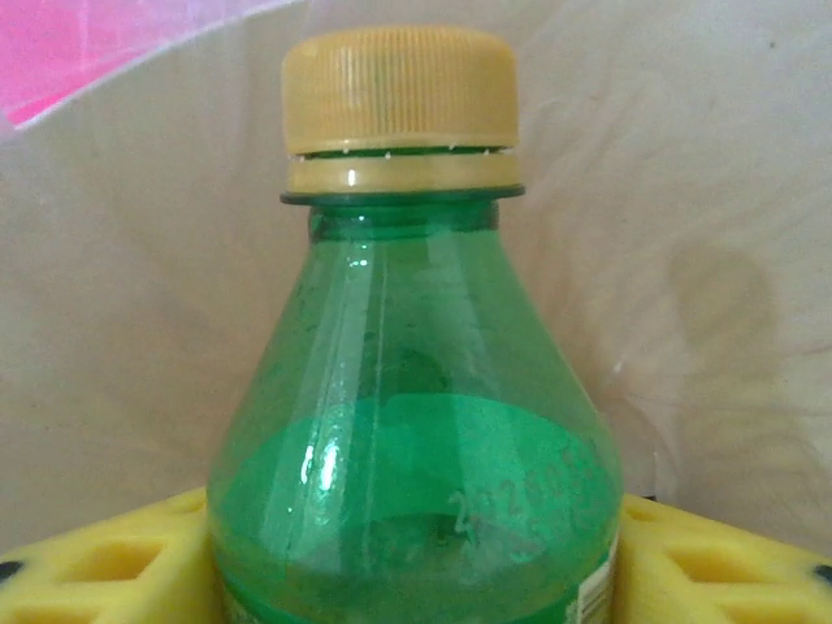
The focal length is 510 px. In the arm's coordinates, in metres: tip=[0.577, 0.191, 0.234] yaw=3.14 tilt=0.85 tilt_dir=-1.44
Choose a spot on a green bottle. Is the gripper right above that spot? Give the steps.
Green bottle: pixel (410, 430)
Where the gripper would land: (419, 513)
Gap right in the picture ~ 0.004 m
Gap up in the picture ~ 0.008 m
Picture right, in the arm's axes = (cos(yaw), sin(yaw)) = (cos(3.14), sin(3.14)) = (-1.000, 0.002)
Picture up, in the arm's axes = (-sin(yaw), cos(yaw)) = (-0.002, -1.000)
Move = gap right * picture right + gap up * picture up = 0.004 * (-1.000, 0.002) + 0.008 * (-0.002, -1.000) = (-0.004, -0.008) m
Goal = tip + move = (0.577, 0.191) + (-0.004, -0.008) = (0.573, 0.183) m
Distance to move = sqrt((-0.004)**2 + (-0.008)**2) = 0.009 m
Lined up (within 0.02 m)? 0.009 < 0.02, so yes
